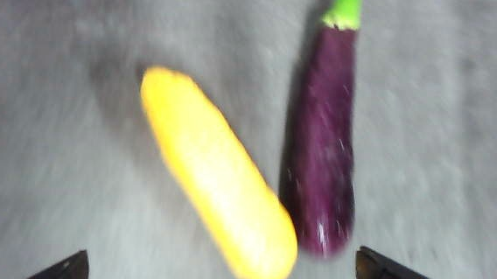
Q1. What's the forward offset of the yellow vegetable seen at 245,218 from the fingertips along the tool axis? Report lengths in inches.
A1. 3 inches.

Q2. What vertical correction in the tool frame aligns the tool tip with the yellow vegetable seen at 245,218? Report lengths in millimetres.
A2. 25 millimetres down.

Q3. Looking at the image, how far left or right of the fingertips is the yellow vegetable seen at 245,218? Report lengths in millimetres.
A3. 12 millimetres to the right.

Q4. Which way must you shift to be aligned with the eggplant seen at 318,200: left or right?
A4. Right.

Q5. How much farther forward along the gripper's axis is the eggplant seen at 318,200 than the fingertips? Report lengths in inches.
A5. 4 inches.

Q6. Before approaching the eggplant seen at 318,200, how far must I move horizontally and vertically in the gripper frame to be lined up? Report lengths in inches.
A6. 2 inches to the right; 1 inch down.

